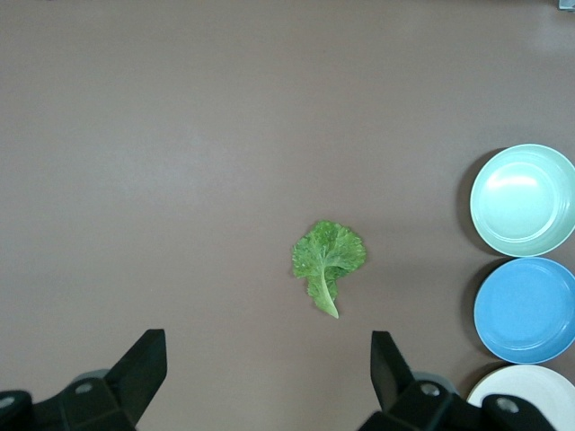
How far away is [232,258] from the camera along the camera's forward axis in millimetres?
640

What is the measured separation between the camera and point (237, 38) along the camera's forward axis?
1.996 ft

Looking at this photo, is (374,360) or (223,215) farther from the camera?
(223,215)

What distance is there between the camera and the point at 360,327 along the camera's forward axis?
650 millimetres

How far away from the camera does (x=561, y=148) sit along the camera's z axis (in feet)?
2.039

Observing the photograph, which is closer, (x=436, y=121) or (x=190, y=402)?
(x=436, y=121)

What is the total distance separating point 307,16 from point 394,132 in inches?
10.01

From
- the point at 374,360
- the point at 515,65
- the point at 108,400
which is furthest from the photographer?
the point at 515,65

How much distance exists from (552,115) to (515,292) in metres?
0.325

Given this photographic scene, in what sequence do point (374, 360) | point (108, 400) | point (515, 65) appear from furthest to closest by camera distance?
1. point (515, 65)
2. point (374, 360)
3. point (108, 400)

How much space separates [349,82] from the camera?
615 mm

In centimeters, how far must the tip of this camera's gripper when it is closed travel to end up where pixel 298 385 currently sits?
55.7

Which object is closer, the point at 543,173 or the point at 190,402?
the point at 543,173

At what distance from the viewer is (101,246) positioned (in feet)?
2.095

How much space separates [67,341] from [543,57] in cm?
101.1

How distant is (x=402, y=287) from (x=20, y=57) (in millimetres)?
802

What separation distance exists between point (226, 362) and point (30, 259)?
16.27 inches

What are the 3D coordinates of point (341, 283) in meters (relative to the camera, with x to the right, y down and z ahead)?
(0.095, 0.118, 0.644)

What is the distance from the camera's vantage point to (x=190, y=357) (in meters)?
0.655

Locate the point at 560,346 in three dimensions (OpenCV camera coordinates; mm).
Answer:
(494, 232, 633)

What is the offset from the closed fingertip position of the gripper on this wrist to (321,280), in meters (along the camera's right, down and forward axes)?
(0.066, 0.048, 0.463)

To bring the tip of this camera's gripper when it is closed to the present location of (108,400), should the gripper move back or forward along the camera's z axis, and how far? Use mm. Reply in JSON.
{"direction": "back", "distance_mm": 60}

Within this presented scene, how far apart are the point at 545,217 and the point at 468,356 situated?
291 mm

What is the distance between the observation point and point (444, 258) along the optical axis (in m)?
0.639

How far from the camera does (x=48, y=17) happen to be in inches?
23.87

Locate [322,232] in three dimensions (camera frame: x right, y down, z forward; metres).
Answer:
(0.057, 0.023, 0.628)

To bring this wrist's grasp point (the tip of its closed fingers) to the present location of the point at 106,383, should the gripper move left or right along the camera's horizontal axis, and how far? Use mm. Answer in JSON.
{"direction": "left", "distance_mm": 50}
